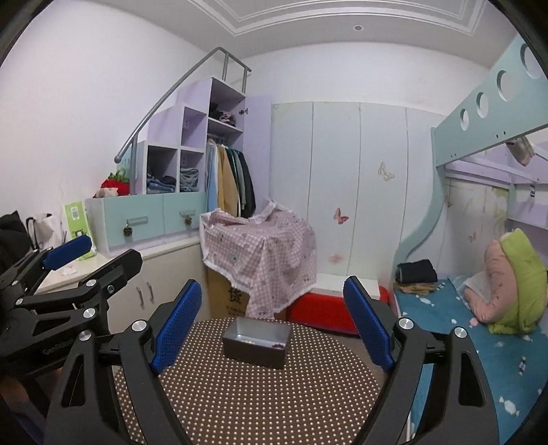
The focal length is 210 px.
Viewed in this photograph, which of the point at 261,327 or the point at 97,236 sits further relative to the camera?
the point at 97,236

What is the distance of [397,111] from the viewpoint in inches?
51.20

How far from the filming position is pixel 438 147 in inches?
43.83

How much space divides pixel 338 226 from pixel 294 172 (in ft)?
1.924

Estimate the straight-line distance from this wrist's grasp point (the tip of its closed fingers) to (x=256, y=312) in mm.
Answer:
1016

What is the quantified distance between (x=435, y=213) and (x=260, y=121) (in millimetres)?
1668

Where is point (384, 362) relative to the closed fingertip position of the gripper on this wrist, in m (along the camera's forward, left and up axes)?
(-0.066, -0.045, -0.018)

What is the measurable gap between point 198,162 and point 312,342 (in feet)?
4.426

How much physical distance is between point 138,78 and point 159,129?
0.490 m

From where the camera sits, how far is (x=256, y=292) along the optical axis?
1.061 meters

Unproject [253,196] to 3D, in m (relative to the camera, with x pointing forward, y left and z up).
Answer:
(1.789, 0.137, 0.270)

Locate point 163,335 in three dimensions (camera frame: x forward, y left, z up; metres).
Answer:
(0.073, 0.045, -0.045)

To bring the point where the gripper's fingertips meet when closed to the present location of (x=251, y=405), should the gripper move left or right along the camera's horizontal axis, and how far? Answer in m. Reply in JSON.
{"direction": "left", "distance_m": 0.035}

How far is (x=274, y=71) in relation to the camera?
1670 millimetres

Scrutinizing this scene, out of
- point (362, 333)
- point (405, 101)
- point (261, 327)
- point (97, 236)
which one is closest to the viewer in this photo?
point (362, 333)

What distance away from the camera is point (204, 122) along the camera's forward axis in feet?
4.411

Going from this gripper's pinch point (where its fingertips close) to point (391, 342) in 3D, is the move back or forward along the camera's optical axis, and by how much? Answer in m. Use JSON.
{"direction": "back", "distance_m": 0.062}

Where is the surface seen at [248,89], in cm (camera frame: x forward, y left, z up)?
(180.7, 21.5, 140.0)

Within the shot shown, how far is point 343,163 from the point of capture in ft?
5.172

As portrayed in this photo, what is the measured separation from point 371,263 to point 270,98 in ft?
5.512

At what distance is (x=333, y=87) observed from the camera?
1493 mm

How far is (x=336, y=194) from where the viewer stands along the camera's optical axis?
1.639 m

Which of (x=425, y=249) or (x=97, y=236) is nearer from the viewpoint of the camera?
(x=97, y=236)

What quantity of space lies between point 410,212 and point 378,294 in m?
0.688

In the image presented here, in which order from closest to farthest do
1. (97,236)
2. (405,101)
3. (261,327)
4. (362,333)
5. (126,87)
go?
(362,333)
(261,327)
(97,236)
(126,87)
(405,101)

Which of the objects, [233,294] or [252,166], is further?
[252,166]

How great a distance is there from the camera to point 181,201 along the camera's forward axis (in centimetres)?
123.1
